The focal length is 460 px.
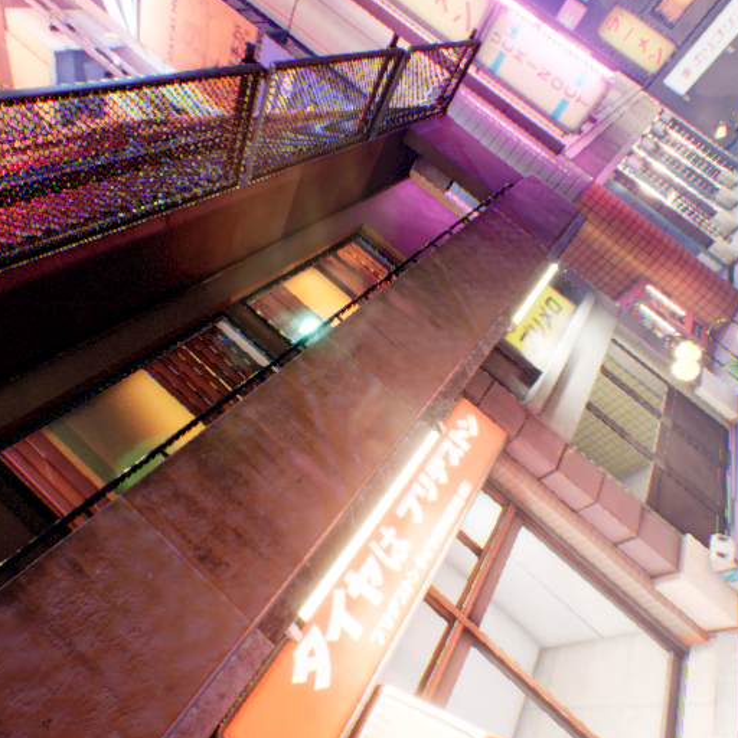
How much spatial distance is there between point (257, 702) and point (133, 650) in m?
1.34

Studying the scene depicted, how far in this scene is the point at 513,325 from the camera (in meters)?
6.03

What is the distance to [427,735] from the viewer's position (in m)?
3.15

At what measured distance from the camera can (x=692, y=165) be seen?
19.4 meters

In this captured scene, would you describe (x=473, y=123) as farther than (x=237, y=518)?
Yes

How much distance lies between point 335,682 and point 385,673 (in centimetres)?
389

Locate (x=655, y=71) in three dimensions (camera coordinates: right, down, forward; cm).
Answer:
(1260, -1311, 2066)

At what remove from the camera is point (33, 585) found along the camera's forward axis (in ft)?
7.38

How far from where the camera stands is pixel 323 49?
12551 mm

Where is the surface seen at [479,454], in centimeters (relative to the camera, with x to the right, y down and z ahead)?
(125, 98, 527)

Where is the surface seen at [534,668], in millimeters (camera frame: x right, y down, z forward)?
(2733, 4962, 7645)

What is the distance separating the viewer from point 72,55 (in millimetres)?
15640

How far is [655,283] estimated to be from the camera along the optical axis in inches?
443

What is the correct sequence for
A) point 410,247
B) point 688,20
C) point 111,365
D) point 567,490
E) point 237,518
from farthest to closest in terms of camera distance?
point 688,20, point 410,247, point 567,490, point 111,365, point 237,518

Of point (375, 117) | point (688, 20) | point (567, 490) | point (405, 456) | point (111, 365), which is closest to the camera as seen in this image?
point (405, 456)

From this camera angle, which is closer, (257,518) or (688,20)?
(257,518)

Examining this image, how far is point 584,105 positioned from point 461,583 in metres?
11.5

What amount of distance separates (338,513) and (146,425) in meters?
2.86

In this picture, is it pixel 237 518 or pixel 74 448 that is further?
pixel 74 448

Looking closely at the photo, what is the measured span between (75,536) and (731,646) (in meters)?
6.58

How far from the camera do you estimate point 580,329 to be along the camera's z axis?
7.33 m

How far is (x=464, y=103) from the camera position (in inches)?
463

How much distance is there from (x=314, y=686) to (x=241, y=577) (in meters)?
1.37
